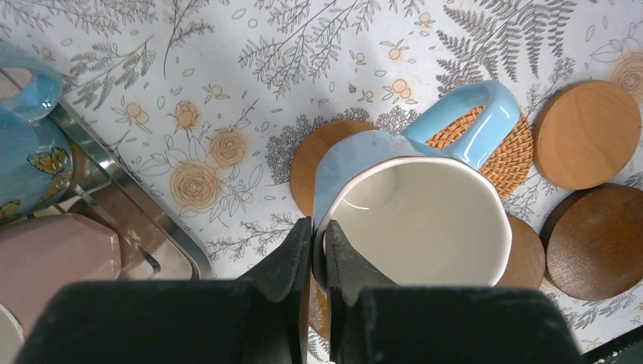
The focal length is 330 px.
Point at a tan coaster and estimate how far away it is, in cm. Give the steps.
Position in the image: (588, 124)
Opposite edges: (587, 82), (587, 188)
Apparent span = 188 - 82 = 106 px
True span ≈ 8.8 cm
Depth = focal length * true span / apparent span = 330 * 8.8 / 106 = 27.4 cm
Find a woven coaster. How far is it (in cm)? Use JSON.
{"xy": [505, 168], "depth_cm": 26.8}
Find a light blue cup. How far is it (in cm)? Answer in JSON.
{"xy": [412, 201], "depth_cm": 18.1}
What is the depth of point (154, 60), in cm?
23.6
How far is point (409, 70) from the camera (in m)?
0.25
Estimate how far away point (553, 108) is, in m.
0.26
